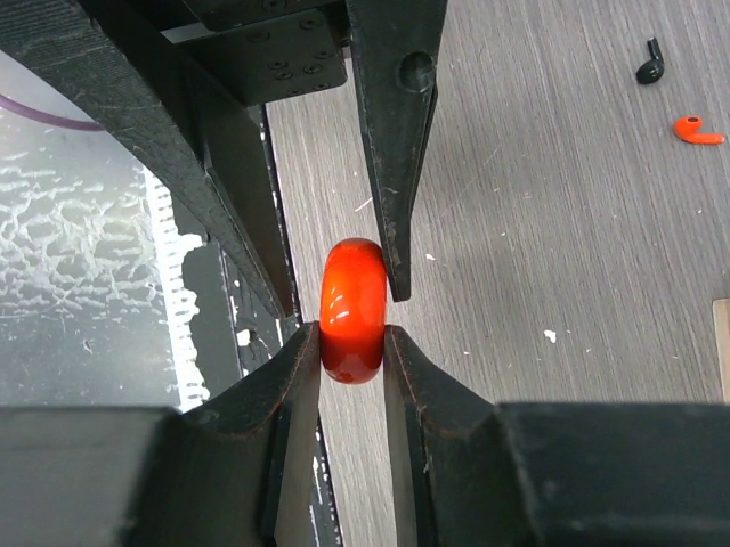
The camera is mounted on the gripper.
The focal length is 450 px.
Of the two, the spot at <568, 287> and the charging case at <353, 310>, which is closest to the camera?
The charging case at <353, 310> is nearer.
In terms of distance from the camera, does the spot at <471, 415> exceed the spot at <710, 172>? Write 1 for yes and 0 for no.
0
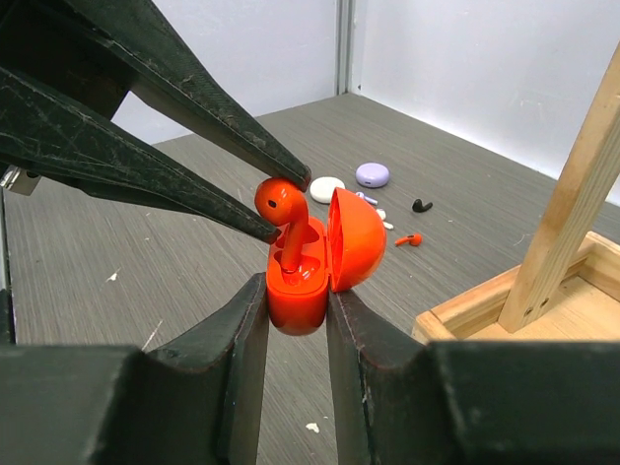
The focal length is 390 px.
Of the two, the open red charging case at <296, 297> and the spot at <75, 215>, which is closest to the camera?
The open red charging case at <296, 297> is nearer.
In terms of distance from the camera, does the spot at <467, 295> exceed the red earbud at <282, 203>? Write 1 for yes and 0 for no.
1
